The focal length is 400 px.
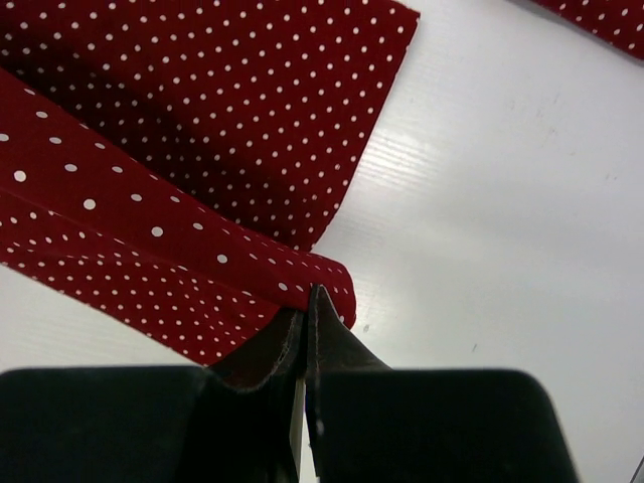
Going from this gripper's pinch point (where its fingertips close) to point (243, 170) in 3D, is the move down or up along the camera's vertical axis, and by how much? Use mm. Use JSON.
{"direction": "up", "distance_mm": 69}

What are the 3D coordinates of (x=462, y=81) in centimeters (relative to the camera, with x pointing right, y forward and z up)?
(9.5, 27.1, 11.2)

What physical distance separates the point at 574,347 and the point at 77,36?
1.410ft

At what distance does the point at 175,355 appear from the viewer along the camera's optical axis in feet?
0.97

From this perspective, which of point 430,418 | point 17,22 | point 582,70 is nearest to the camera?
point 430,418

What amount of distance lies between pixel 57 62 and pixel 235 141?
0.12 m

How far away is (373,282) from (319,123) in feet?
0.40

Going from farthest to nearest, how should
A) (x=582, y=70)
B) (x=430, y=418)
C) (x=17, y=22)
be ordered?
1. (x=582, y=70)
2. (x=17, y=22)
3. (x=430, y=418)

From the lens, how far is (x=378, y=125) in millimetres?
273

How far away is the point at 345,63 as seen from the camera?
0.26 m

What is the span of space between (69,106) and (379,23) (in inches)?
8.06

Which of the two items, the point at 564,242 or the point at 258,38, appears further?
the point at 564,242

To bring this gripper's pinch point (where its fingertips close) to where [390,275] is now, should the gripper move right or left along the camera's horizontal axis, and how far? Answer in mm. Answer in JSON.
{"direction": "right", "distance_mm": 55}

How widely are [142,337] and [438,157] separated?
25.2 cm

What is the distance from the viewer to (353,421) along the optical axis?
0.03m

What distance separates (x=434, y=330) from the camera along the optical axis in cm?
31.4

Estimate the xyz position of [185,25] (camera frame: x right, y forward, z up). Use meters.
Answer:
(-0.086, 0.245, 0.136)

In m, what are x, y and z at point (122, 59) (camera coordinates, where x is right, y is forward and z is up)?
(-0.126, 0.246, 0.115)

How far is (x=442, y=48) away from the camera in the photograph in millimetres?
265

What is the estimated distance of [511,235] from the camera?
302 millimetres

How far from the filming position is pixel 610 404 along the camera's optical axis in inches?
13.76

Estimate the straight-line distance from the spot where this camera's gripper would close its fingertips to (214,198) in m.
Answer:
0.15

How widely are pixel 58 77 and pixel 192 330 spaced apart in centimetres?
18.3

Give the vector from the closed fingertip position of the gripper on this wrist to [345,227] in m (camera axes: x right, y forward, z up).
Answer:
(0.021, 0.138, 0.031)

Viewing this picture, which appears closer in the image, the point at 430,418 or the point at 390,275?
the point at 430,418

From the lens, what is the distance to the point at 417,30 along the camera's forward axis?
261 millimetres

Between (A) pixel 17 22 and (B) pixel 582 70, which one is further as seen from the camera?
(B) pixel 582 70
